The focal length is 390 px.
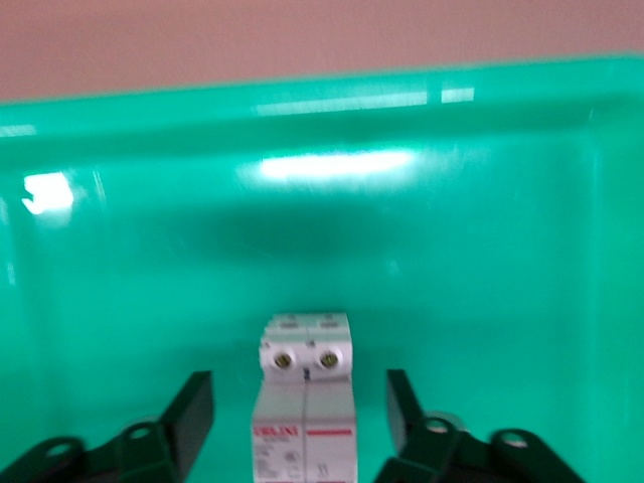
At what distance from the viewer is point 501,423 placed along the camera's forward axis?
0.657 ft

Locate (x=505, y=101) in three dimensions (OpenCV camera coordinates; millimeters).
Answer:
(74, -58, 157)

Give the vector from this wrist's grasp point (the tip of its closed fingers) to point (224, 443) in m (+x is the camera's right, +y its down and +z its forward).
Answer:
(-0.041, 0.045, 0.039)

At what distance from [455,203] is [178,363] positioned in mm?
158

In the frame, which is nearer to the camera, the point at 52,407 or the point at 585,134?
the point at 585,134

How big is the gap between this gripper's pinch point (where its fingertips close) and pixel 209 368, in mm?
58

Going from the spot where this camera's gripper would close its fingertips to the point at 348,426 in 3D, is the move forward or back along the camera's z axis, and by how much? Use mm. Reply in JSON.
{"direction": "back", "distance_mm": 33}

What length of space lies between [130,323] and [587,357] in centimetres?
22.9

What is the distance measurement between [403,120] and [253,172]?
0.235 feet

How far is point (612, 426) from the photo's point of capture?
18.9 cm

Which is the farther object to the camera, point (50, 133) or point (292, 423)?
point (50, 133)

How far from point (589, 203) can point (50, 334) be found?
0.272 m

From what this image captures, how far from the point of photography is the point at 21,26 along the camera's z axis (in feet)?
0.575

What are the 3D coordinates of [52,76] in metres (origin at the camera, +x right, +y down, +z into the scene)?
(-0.125, -0.077, 0.178)

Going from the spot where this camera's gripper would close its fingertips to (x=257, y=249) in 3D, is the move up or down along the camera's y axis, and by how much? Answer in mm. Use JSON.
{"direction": "up", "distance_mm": 57}

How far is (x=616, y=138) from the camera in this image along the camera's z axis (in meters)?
0.166

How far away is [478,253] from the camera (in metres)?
0.188

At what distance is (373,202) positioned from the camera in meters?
0.185

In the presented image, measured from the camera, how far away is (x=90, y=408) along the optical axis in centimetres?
20.0

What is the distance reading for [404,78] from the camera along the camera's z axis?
0.486 ft

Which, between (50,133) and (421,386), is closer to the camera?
(50,133)

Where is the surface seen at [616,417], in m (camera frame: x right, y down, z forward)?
(0.141, 0.084, 0.187)

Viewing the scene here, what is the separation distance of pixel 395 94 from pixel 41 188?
6.67 inches

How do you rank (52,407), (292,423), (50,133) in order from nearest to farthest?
(292,423) < (50,133) < (52,407)

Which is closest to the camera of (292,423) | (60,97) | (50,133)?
(292,423)

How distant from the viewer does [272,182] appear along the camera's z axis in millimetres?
184

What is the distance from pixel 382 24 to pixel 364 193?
76 millimetres
